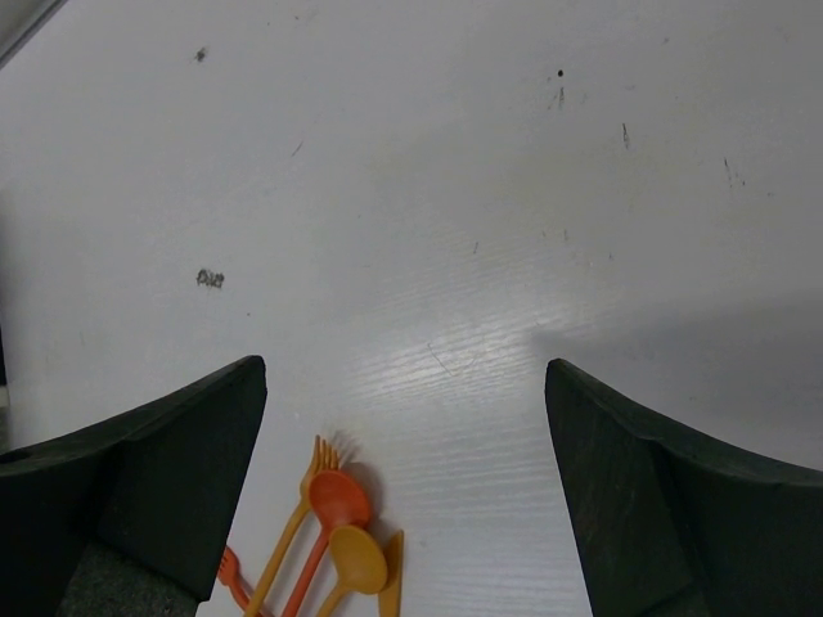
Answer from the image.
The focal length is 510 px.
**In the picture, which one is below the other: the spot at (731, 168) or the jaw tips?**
the jaw tips

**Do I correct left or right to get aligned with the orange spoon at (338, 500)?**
left

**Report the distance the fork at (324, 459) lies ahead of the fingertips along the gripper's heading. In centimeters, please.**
4.1

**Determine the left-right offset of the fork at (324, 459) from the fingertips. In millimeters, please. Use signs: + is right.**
-53

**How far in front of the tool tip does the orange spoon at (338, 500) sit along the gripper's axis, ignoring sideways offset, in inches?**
0.7

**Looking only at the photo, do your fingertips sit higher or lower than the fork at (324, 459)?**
higher

